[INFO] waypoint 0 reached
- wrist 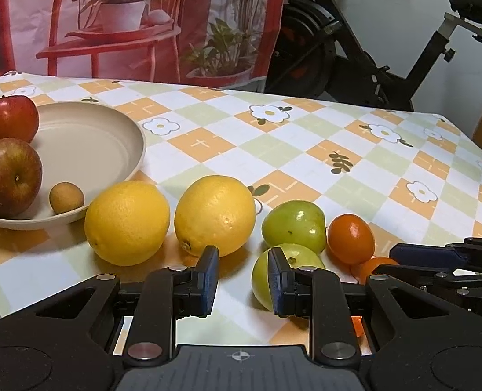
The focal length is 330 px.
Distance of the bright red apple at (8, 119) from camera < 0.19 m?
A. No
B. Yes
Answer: A
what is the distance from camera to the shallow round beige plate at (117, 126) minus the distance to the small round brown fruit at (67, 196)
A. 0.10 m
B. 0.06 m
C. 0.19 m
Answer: A
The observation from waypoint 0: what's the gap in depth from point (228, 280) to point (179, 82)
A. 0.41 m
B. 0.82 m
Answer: B
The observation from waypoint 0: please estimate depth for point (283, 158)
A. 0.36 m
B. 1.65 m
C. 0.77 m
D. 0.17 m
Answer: A
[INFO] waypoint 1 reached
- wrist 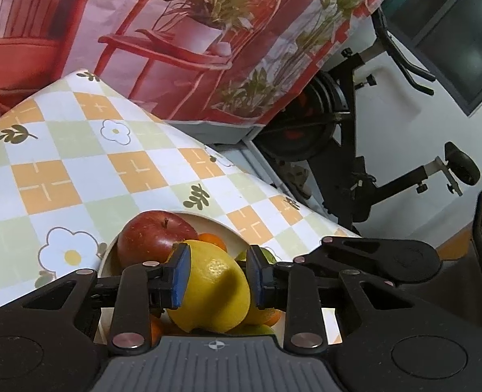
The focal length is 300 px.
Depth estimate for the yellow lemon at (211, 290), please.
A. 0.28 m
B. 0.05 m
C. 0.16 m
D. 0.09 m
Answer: C
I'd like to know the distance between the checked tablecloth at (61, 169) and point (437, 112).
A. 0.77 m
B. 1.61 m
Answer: B
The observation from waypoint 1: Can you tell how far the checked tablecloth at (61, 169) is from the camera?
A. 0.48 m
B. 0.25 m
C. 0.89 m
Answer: B
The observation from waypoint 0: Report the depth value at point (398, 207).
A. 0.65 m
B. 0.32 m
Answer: B
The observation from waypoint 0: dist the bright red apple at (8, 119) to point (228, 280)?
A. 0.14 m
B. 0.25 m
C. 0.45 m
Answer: B
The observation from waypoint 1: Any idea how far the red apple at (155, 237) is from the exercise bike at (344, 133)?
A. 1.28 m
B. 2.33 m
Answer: A
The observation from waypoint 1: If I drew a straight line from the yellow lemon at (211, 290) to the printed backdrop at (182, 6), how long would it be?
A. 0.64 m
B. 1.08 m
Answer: A
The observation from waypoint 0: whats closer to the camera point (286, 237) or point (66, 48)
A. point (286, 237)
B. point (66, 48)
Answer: A
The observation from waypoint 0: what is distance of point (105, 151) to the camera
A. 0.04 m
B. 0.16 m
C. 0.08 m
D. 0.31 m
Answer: D
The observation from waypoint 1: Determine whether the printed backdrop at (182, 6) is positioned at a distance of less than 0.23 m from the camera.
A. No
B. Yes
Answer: A
